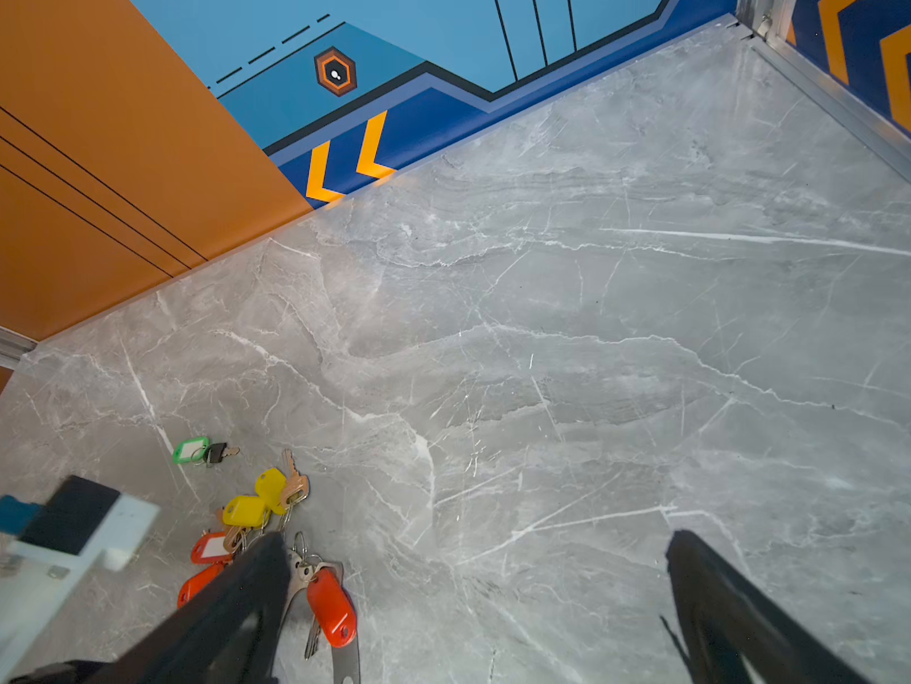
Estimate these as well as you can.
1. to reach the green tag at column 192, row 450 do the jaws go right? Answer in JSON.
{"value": false}
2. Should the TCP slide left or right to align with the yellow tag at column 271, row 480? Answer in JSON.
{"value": "left"}
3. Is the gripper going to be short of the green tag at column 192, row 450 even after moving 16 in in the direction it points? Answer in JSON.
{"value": false}
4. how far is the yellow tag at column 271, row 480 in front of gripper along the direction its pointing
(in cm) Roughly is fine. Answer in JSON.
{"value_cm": 18}
